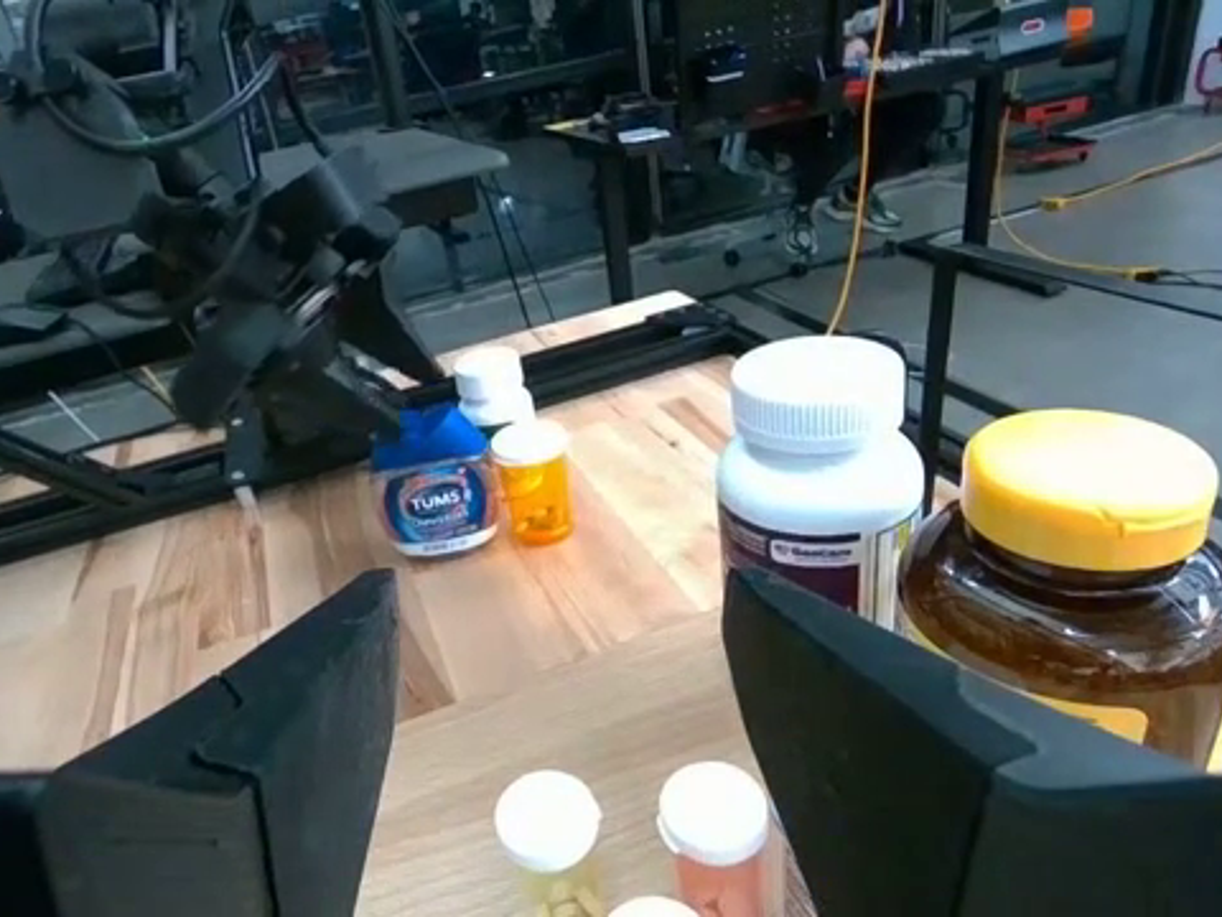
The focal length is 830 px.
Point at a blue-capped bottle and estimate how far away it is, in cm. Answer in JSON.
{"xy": [434, 472], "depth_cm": 47.7}
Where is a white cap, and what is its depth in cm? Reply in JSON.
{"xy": [818, 385], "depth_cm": 24.1}
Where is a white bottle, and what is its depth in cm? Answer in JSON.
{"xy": [818, 462], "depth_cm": 24.3}
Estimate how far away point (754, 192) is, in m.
3.557
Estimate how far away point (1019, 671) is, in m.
0.175
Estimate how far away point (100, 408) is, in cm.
87.0
